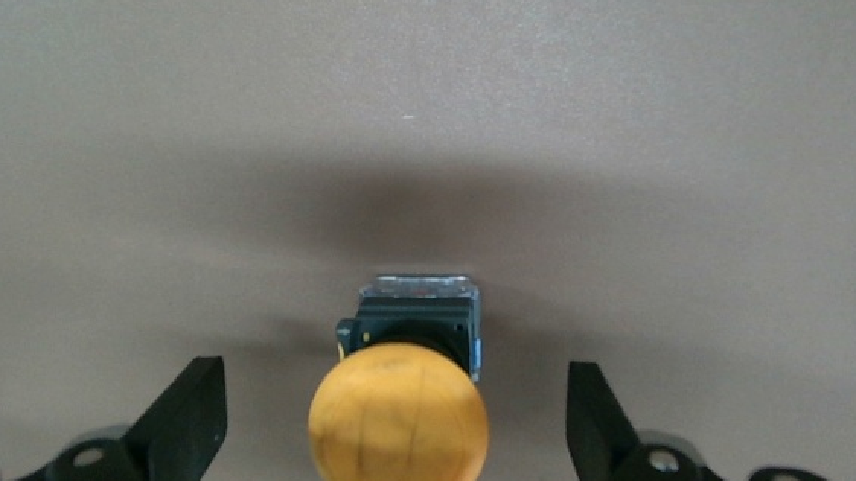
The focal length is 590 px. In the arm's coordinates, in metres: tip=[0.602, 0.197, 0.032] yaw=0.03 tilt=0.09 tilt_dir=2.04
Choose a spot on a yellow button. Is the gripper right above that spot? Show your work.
Yellow button: pixel (401, 431)
Spot straight below the gripper: (402, 376)
Error right in the picture ~ 0.004 m
Error up in the picture ~ 0.004 m
Picture right, in the arm's axes = (cos(yaw), sin(yaw)) = (cos(0.03), sin(0.03)) = (1.000, 0.030)
Picture up, in the arm's axes = (-sin(yaw), cos(yaw)) = (-0.030, 1.000)
Move = error right * picture right + error up * picture up = 0.004 * (1.000, 0.030) + 0.004 * (-0.030, 1.000) = (0.004, 0.004) m
Target = tip + move = (0.602, 0.197) + (0.004, 0.004) = (0.606, 0.201) m
Distance to move = sqrt(0.004**2 + 0.004**2) = 0.006 m
Lined up (within 0.02 m)? 0.006 < 0.02, so yes
